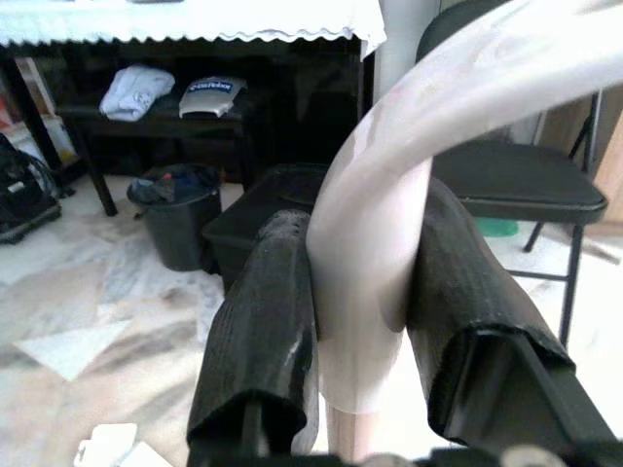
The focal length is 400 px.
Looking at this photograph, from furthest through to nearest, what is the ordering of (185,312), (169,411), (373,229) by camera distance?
(185,312) → (169,411) → (373,229)

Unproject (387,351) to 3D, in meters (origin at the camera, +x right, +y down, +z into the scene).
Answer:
(0.017, 0.029, 0.088)

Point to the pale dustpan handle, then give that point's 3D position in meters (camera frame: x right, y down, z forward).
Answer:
(365, 283), at (0.010, 0.011, 0.070)

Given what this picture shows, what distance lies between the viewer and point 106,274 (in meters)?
1.258

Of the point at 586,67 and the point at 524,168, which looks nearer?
the point at 586,67

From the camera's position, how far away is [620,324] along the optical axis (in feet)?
3.288

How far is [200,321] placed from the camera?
107.5 cm

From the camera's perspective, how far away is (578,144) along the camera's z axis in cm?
104.5

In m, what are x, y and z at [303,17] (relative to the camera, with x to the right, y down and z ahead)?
(-0.023, -0.554, 1.050)

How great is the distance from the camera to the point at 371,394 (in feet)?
0.323

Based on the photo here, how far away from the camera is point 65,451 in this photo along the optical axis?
0.817m

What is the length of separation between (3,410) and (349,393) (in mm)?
1139

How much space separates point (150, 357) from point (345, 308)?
1.052 m

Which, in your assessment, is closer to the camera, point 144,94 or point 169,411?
point 169,411

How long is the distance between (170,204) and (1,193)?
0.718 m

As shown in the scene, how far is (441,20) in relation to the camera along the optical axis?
3.053 ft

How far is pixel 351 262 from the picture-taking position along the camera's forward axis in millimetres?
68

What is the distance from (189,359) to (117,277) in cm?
44.3
